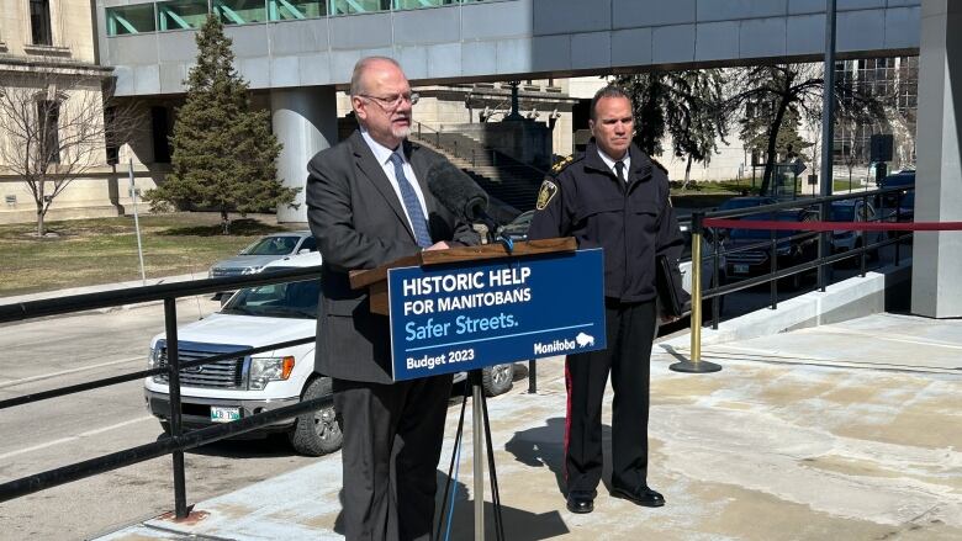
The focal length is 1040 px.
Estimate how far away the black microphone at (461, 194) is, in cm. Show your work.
Edges: (431, 167), (495, 226)
Physical span across the line of sight ≈ 29.7 cm
Apparent span = √((495 − 431)² + (226 − 167)²) = 87 px
Depth = focal length × physical span ÷ apparent span = 1040 × 29.7 ÷ 87 = 355.0 cm
